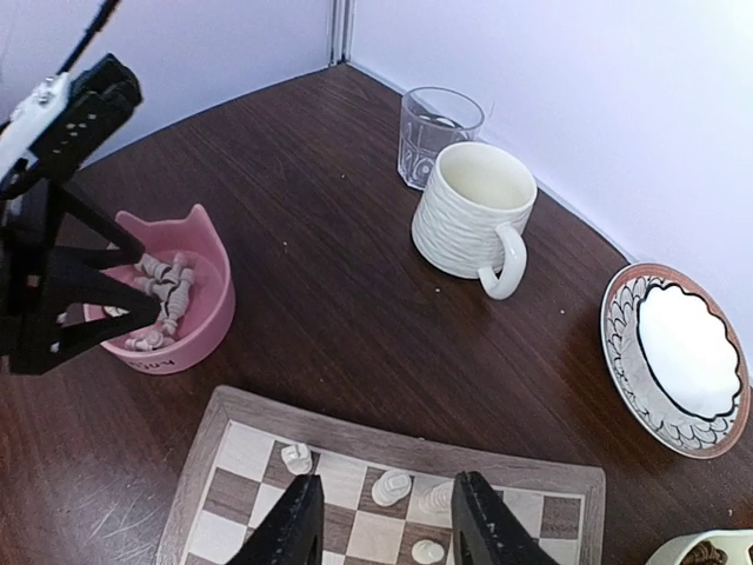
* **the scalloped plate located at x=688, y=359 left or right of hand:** right
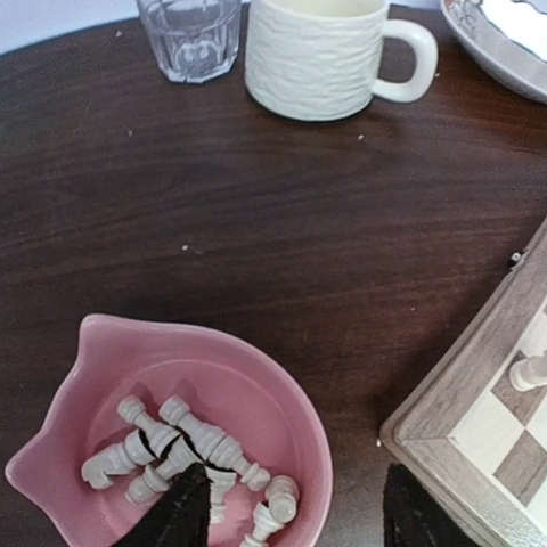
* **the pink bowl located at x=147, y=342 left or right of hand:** left
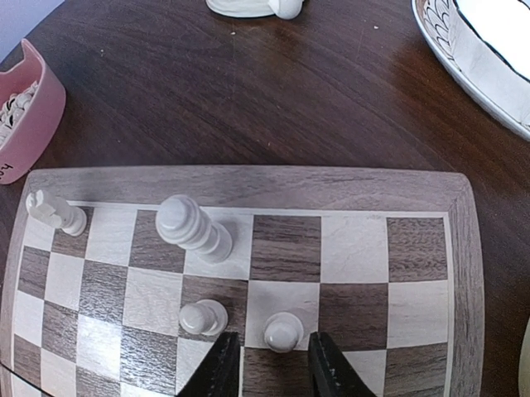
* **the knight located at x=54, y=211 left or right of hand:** left
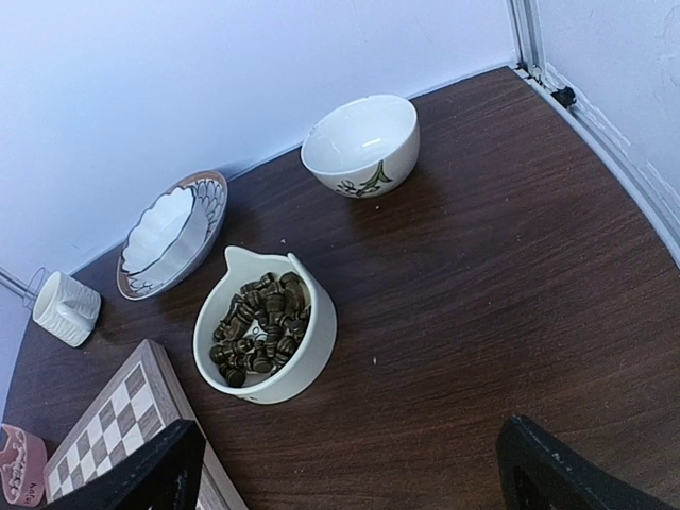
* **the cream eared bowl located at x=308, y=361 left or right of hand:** left
